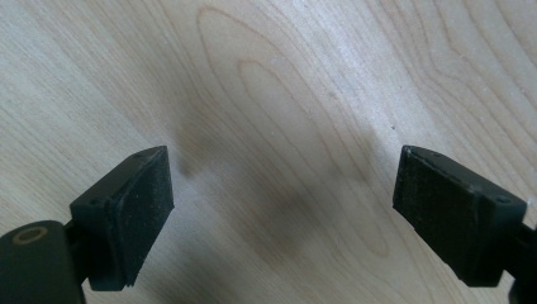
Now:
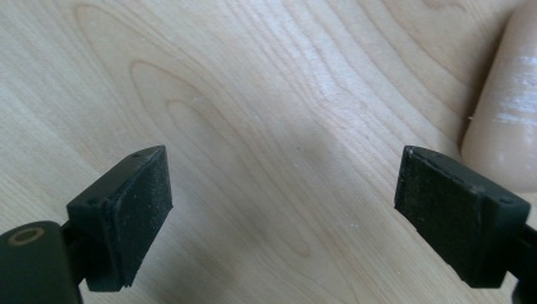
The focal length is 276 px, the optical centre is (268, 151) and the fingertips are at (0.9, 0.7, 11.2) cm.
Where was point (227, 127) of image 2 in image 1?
[310, 97]
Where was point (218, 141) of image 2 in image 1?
[297, 114]
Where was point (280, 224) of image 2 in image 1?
[358, 218]
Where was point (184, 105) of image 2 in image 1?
[260, 67]
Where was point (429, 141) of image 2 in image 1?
out of view
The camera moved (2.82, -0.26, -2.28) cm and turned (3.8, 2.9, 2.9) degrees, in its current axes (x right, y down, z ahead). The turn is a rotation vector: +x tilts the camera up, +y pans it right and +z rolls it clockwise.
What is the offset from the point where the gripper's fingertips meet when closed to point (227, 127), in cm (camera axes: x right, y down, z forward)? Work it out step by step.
In image 1: (310, 97)
Lens distortion: small
Corrected for the turn = (310, 97) rotated by (-3.8, -2.9, -2.9) degrees = (293, 114)
Shift in x = 293 − 227 = 66 px
Pixels from centre = 293 − 268 = 25 px
Depth = (focal length × move right − pixels from centre × move ahead) / shift = (276 × 2.82 − 25 × (-2.28)) / 66 = (778.32 − (-57)) / 66 = 835.32 / 66 = 12.7 cm
Right of the camera = (x − centre x) × depth / focal length = (227 − 268) × 12.7 / 276 = -1.9 cm
Down from the camera = (y − centre y) × depth / focal length = (127 − 151) × 12.7 / 276 = -1.1 cm
Offset = (right, down, depth) − fingertips = (-1.9, -1.1, 12.7) − (0.9, 0.7, 11.2) = (-2.8, -1.8, 1.5) cm
Would closing now pinch that exact spot? no
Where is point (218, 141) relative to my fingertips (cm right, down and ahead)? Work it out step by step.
In image 1: (297, 114)
Lens distortion: small
Corrected for the turn = (297, 114) rotated by (-3.8, -2.9, -2.9) degrees = (281, 132)
Shift in x = 281 − 218 = 63 px
Pixels from centre = 281 − 268 = 13 px
Depth = (focal length × move right − pixels from centre × move ahead) / shift = (276 × 2.82 − 13 × (-2.28)) / 63 = (778.32 − (-29.64)) / 63 = 807.96 / 63 = 12.8 cm
Right of the camera = (x − centre x) × depth / focal length = (218 − 268) × 12.8 / 276 = -2.3 cm
Down from the camera = (y − centre y) × depth / focal length = (141 − 151) × 12.8 / 276 = -0.5 cm
Offset = (right, down, depth) − fingertips = (-2.3, -0.5, 12.8) − (0.9, 0.7, 11.2) = (-3.2, -1.2, 1.6) cm
Would closing now pinch that exact spot? no
